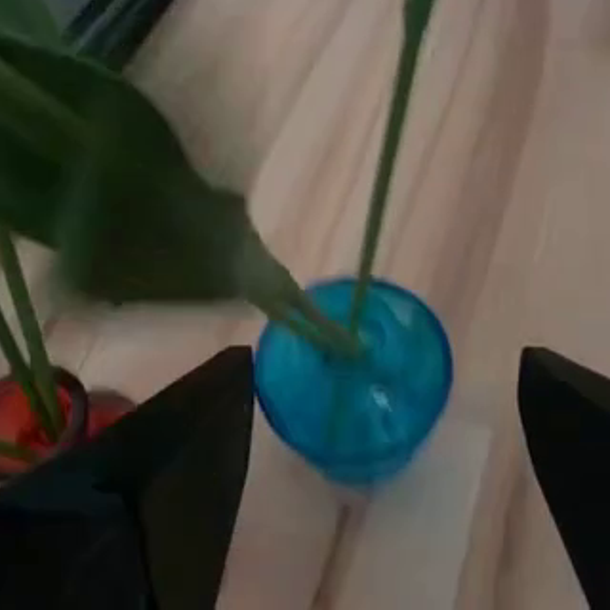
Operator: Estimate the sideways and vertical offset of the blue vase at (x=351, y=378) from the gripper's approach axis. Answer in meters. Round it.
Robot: 0.01 left and 0.05 down
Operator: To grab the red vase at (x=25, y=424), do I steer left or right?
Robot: left
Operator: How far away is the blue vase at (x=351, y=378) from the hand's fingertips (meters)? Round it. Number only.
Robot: 0.10
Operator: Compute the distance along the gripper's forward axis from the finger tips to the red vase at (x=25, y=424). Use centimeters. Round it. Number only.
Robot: 6
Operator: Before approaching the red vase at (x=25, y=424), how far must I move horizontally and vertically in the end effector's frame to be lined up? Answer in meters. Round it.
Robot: 0.11 left and 0.05 down
